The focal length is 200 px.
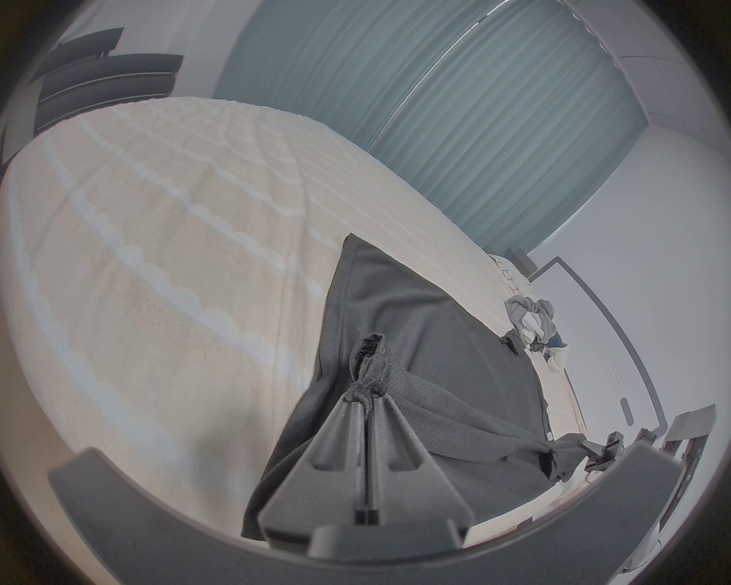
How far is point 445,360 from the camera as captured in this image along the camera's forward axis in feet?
0.683

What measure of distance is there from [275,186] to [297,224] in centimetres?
8.2

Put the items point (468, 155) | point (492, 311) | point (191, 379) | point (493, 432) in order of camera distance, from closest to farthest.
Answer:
point (191, 379)
point (493, 432)
point (492, 311)
point (468, 155)

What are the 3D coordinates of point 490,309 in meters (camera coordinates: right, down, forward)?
(0.347, 0.047, 0.487)

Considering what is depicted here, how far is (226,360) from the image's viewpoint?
9.9 cm

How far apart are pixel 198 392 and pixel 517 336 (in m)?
0.576

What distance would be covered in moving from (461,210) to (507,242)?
58.3 centimetres

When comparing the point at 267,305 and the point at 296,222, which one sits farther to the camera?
the point at 296,222

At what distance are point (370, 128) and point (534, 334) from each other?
160.7 centimetres

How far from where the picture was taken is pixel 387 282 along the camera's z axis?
0.230 m

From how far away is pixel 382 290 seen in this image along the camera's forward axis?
0.708 feet

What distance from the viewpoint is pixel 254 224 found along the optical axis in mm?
175

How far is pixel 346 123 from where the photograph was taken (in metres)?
1.203

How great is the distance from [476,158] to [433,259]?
1.415 metres

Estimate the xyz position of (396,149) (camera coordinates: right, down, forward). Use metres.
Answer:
(0.244, -1.077, 1.282)

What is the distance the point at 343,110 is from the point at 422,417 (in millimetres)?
1785

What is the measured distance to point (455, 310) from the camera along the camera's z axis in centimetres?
30.2

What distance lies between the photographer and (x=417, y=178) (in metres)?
1.394

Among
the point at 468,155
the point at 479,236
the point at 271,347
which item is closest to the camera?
the point at 271,347

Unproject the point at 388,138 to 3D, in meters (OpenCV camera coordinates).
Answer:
(0.176, -1.148, 1.240)

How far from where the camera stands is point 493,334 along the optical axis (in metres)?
0.357

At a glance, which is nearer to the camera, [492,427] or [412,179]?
[492,427]

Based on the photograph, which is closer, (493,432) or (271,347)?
(271,347)
